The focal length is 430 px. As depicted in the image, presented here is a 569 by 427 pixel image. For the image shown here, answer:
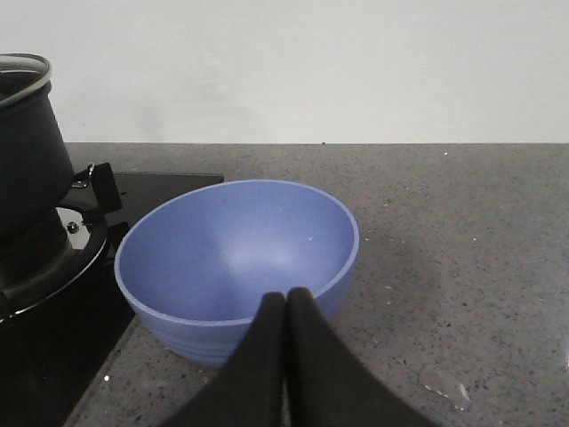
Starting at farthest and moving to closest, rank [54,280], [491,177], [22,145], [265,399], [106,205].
[491,177] > [106,205] > [54,280] > [22,145] > [265,399]

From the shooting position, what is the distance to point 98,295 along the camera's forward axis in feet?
1.11

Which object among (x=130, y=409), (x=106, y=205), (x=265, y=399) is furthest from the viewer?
(x=106, y=205)

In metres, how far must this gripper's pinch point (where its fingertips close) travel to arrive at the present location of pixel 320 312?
0.02

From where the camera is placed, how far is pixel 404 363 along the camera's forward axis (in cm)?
26.8

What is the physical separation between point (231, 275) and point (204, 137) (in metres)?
0.33

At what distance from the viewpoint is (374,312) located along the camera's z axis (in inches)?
12.01

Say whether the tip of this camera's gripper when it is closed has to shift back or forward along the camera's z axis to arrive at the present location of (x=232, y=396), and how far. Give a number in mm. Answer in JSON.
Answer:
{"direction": "back", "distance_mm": 49}

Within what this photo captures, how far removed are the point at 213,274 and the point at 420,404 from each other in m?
0.16

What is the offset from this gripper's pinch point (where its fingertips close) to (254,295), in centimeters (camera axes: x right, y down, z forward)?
(-2.5, 3.4, 19.8)

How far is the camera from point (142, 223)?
0.954ft

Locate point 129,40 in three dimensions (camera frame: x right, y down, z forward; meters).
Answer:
(-0.199, -0.206, 0.552)

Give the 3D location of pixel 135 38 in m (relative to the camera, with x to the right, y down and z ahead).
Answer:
(-0.191, -0.207, 0.549)

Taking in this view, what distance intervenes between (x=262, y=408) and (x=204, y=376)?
22.5 cm

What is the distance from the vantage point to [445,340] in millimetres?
280

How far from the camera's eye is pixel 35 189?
0.32m

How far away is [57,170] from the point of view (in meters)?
0.34

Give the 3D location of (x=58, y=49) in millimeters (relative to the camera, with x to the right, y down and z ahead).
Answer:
(-300, -203, 575)

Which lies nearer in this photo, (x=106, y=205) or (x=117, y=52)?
(x=106, y=205)

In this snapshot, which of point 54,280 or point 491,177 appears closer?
point 54,280

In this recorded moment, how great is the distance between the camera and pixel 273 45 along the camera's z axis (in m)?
0.52

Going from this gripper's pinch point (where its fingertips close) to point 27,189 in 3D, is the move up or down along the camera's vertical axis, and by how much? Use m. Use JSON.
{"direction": "up", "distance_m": 0.043}

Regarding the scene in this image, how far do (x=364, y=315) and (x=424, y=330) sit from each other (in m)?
0.04

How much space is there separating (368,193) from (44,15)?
46.3 cm

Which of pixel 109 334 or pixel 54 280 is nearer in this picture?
pixel 109 334

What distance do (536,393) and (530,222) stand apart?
0.18 m

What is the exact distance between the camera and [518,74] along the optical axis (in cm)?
49.2
